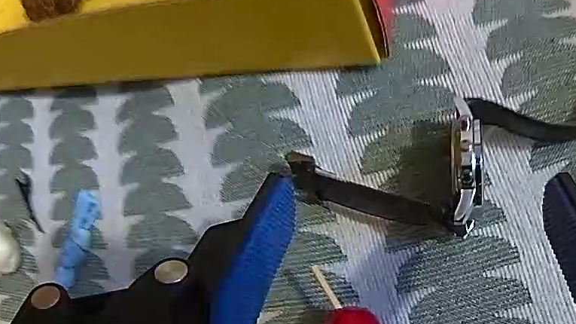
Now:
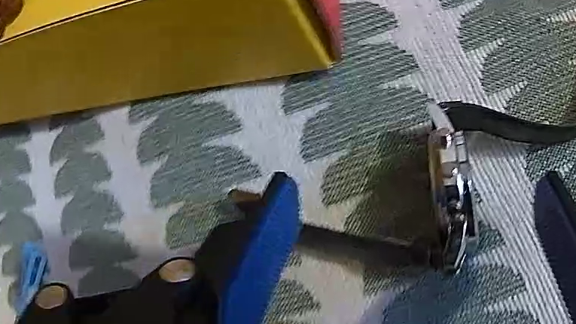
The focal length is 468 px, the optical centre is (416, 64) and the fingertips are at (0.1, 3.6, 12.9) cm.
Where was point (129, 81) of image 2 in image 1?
[202, 59]
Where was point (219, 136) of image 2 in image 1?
[279, 110]
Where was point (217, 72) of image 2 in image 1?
[283, 58]
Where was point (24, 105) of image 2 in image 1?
[94, 70]
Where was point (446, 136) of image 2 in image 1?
[466, 121]
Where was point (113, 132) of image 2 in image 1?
[182, 100]
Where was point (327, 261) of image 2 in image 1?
[357, 221]
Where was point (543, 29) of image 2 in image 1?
[555, 48]
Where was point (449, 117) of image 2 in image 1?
[471, 109]
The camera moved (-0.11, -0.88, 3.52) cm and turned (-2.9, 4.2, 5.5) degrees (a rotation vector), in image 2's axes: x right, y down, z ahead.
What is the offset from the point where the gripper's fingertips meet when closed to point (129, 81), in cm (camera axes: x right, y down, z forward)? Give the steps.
Same point in image 1: (202, 59)
Lens distortion: too large to triangulate
Depth ≈ 14.1 cm
Right of the camera ≈ -10.0 cm
Down from the camera ≈ 0.6 cm
From the fingertips = (right, down, depth) - fingertips = (-10.0, 0.6, 14.1) - (0.1, 3.6, 12.9) = (-10.1, -3.0, 1.2) cm
Between the fingers? no
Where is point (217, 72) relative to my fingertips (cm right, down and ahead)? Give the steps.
Same point in image 1: (283, 58)
Lens distortion: too large to triangulate
Depth ≈ 14.3 cm
Right of the camera ≈ -6.5 cm
Down from the camera ≈ 0.3 cm
From the fingertips = (right, down, depth) - fingertips = (-6.5, 0.3, 14.3) - (0.1, 3.6, 12.9) = (-6.6, -3.3, 1.4) cm
Between the fingers? no
